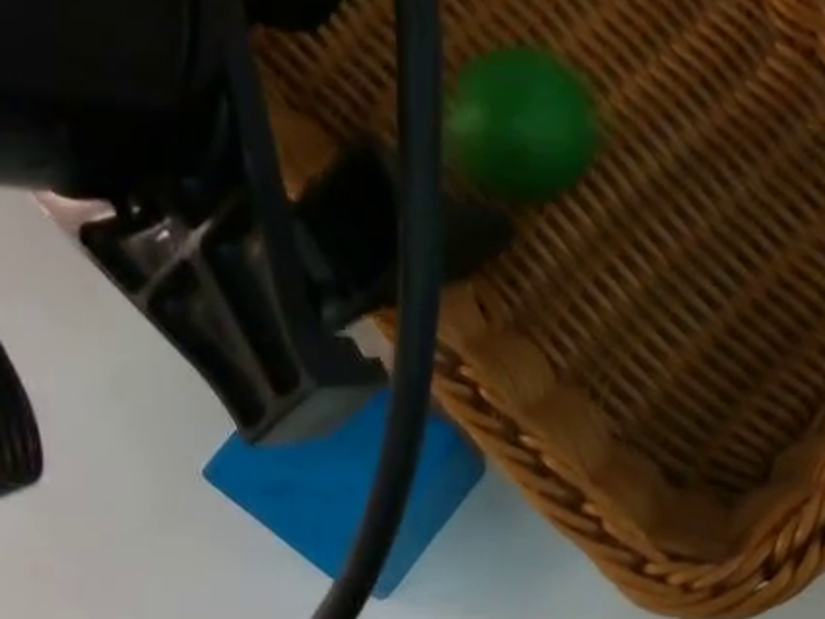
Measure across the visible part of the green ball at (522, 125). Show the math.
Physical span ≈ 4.2 cm
Endpoints: (500, 194), (547, 52)
Apparent span = √((547 - 500)² + (194 - 52)²) = 150 px
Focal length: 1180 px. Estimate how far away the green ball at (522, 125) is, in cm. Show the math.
Distance = focal length × physical span / apparent span = 1180 × 4.2 / 150 = 33.0 cm
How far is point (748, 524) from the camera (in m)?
0.300
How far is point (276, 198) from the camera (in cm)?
20.5
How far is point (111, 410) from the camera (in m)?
0.366
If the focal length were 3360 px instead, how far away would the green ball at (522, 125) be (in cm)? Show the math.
Distance = focal length × physical span / apparent span = 3360 × 4.2 / 150 = 94.1 cm
